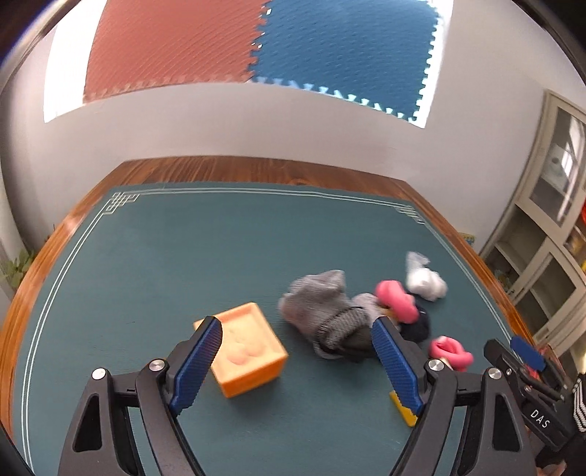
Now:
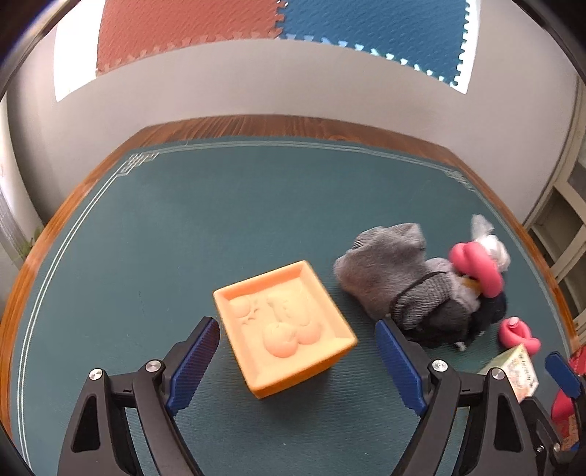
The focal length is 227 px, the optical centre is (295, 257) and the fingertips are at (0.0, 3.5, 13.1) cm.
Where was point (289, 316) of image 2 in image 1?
[243, 339]
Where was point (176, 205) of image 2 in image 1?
[157, 248]
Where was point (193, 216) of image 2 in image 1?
[171, 259]
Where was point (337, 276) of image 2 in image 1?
[280, 311]
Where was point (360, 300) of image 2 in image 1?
[297, 327]
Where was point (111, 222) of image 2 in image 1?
[102, 259]
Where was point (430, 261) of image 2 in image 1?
[357, 297]
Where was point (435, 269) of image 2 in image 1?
[354, 304]
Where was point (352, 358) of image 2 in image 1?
[292, 368]
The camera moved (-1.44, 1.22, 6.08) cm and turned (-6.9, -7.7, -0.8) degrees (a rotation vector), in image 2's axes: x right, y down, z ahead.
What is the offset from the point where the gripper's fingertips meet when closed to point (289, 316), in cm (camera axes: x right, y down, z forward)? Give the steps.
Same point in image 1: (243, 339)
Lens distortion: too large to triangulate
Estimated depth ≈ 10.3 cm
Right of the camera = (x - centre x) × depth / focal length = (289 - 295) × 10.3 / 227 = -0.3 cm
Down from the camera = (y - centre y) × depth / focal length = (316 - 257) × 10.3 / 227 = 2.7 cm
From the fingertips = (right, down, depth) - fingertips = (-0.3, 2.7, 10.3) - (0.0, 3.5, 13.1) = (-0.3, -0.8, -2.8) cm
Would the fingertips close on that exact spot? maybe
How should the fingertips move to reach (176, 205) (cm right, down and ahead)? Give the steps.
Same point in image 1: (157, 248)
Lens distortion: too large to triangulate
Estimated depth ≈ 22.8 cm
Right of the camera ≈ -13.6 cm
Down from the camera ≈ -6.0 cm
From the fingertips = (right, down, depth) - fingertips = (-13.6, -6.0, 22.8) - (0.0, 3.5, 13.1) = (-13.6, -9.5, 9.7) cm
Would the fingertips close on that exact spot? no
